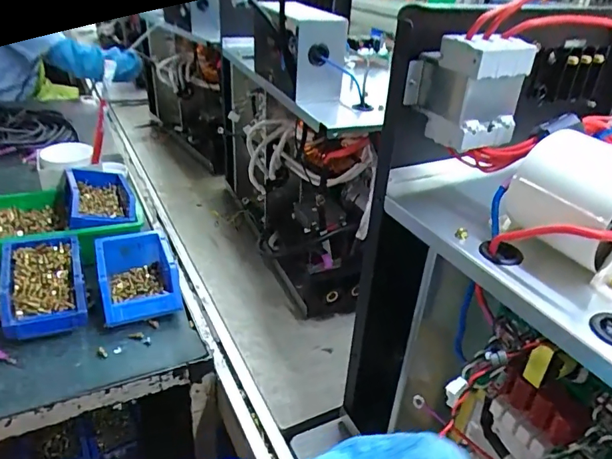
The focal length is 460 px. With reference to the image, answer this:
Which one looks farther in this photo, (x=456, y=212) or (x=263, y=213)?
(x=263, y=213)

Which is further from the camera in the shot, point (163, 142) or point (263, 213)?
point (163, 142)

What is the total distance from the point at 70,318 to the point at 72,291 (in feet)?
0.141

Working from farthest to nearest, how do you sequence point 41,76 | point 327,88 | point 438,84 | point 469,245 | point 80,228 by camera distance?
point 41,76 → point 80,228 → point 327,88 → point 438,84 → point 469,245

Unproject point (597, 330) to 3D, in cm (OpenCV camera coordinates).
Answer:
(17.3, 6.0, 27.5)

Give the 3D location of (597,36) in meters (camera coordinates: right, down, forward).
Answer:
(0.280, -0.185, 0.445)

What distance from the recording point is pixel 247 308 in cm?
77.5

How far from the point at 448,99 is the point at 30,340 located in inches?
23.58

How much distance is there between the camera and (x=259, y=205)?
961 mm

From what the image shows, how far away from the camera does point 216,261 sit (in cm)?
89.6

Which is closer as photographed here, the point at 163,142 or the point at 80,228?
the point at 80,228

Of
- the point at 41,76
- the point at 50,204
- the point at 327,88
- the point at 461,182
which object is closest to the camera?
the point at 461,182

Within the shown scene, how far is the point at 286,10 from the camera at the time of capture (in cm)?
69.5

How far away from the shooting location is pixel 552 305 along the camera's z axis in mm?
316

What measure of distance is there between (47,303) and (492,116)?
1.987 ft

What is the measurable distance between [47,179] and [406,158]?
70.3cm

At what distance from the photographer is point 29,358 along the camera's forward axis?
0.610 m

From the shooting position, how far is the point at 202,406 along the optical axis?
2.218 feet

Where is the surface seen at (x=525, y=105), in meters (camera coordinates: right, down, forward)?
(0.223, -0.126, 0.471)

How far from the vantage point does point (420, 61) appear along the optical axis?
0.376m

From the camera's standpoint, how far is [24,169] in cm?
108.7

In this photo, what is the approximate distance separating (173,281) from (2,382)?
24.5 centimetres

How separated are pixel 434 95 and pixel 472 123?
60 mm
